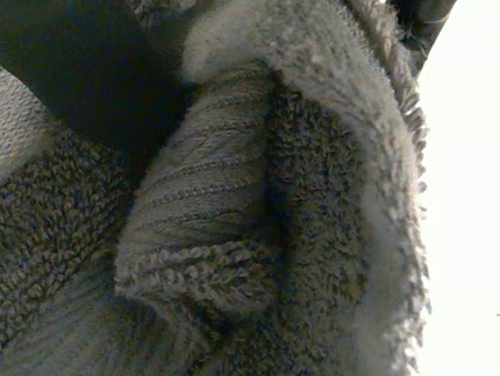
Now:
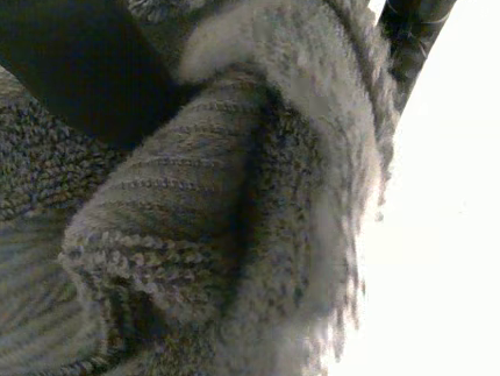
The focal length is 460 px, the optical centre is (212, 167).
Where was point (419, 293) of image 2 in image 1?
out of view
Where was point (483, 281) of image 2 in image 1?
out of view
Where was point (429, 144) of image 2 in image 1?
out of view
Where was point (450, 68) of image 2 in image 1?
out of view
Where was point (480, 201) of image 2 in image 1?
out of view
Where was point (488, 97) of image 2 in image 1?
out of view
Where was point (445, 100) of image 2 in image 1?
out of view
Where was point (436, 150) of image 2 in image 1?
out of view
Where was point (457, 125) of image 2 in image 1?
out of view
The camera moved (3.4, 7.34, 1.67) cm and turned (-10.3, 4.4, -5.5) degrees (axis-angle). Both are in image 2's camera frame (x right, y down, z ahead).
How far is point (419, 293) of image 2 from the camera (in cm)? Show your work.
Match in image 1: out of view, so can't triangulate
Depth by eye ≈ 61.6 cm
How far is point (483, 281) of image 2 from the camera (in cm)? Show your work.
Match in image 1: out of view, so can't triangulate
Depth by eye ≈ 60.7 cm
